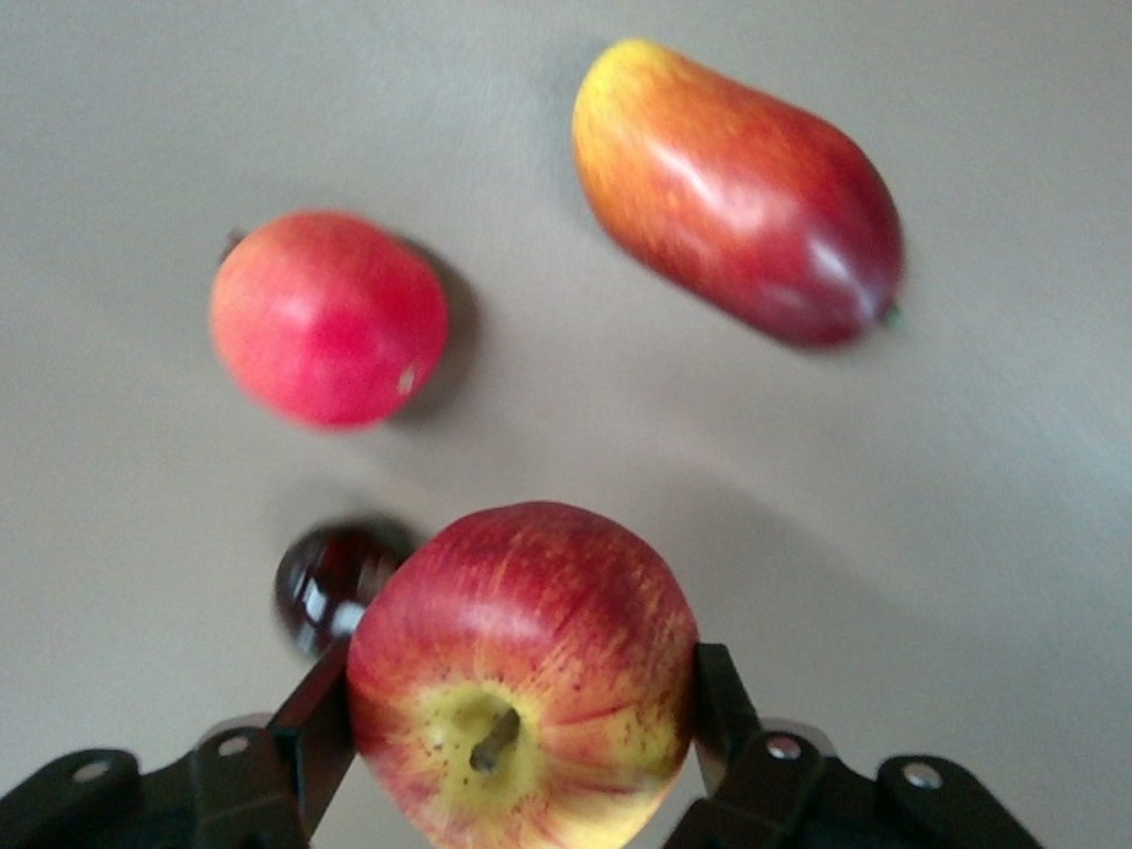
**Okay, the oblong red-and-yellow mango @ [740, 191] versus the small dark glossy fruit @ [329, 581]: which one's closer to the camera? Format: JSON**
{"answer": "oblong red-and-yellow mango"}

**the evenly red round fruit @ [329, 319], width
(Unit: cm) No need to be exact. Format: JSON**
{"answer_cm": 8}

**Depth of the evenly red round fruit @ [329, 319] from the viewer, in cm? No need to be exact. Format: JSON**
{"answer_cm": 22}

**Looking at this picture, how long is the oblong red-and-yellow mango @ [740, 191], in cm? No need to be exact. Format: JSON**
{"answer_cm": 11}

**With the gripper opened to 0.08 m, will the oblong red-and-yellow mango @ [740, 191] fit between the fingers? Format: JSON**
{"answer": true}

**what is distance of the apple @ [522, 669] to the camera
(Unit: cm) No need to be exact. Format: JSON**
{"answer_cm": 12}

